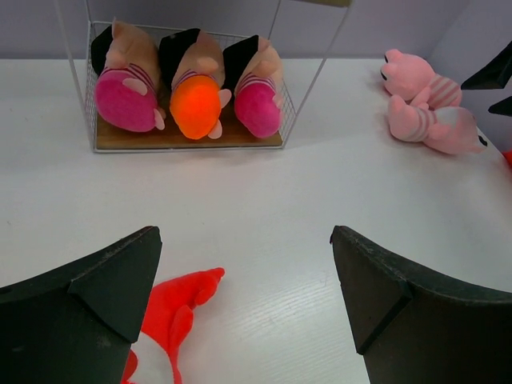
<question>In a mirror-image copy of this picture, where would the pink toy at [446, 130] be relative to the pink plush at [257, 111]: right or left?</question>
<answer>left</answer>
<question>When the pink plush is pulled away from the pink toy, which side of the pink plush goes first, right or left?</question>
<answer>left</answer>
